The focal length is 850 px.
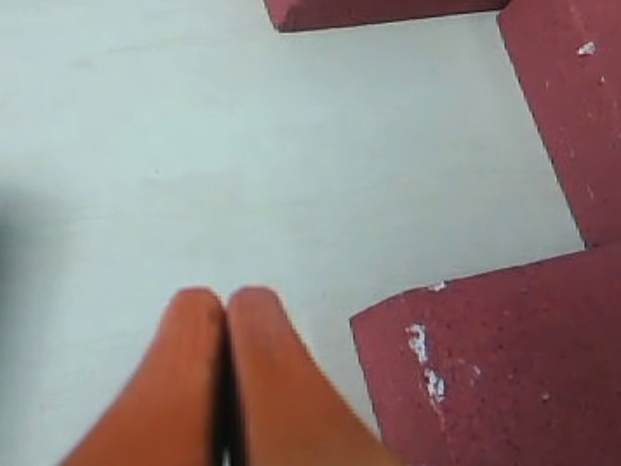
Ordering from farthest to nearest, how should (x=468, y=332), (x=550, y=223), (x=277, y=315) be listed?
(x=550, y=223), (x=468, y=332), (x=277, y=315)

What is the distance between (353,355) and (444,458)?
0.059 metres

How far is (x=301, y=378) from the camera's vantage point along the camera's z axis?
9.3 centimetres

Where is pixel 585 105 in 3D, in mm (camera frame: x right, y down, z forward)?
(111, -53, 362)

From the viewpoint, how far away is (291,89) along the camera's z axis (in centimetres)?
36.7

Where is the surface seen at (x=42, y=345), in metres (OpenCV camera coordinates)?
(-0.096, 0.040, 0.305)

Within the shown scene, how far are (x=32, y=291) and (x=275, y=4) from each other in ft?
0.516

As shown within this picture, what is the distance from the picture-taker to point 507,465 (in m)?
0.295

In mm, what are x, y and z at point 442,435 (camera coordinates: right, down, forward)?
(41, 64, 293)

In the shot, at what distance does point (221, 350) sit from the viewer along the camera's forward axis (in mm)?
99

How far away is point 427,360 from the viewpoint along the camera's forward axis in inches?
11.72

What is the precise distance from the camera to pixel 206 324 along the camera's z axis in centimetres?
10.4

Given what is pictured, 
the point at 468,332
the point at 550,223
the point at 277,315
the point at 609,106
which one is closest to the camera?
the point at 277,315

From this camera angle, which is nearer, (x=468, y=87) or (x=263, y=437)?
(x=263, y=437)

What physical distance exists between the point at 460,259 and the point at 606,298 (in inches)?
2.43

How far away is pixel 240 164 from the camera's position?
0.349 meters

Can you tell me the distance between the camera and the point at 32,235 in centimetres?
31.4

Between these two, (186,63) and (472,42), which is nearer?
(186,63)

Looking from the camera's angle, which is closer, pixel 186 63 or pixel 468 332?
pixel 468 332

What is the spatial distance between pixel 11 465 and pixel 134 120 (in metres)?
0.135

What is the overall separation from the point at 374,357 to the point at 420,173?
0.089m

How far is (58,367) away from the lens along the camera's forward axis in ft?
1.001

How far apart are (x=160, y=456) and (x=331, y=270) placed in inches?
10.69
